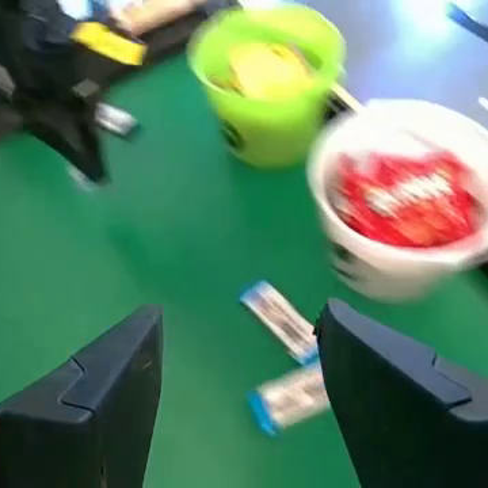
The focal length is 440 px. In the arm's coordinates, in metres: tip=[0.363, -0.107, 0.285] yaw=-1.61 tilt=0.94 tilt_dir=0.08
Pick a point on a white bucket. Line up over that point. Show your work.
White bucket: pixel (411, 204)
Where the gripper would land: (278, 461)
Offset right in the picture ~ 0.117 m
Offset up in the picture ~ 0.162 m
Picture right, in the arm's axes = (cos(yaw), sin(yaw)) = (cos(-1.61), sin(-1.61)) = (-0.039, -0.999)
Picture up, in the arm's axes = (-sin(yaw), cos(yaw)) = (0.999, -0.039)
Move = offset right * picture right + offset up * picture up = 0.117 * (-0.039, -0.999) + 0.162 * (0.999, -0.039) = (0.157, -0.123) m
Target = tip + move = (0.363, -0.107) + (0.157, -0.123) = (0.520, -0.230) m
Length of the move = sqrt(0.157**2 + (-0.123)**2) = 0.199 m
Lined up before the move (within 0.02 m)? 0.199 >= 0.02, so no
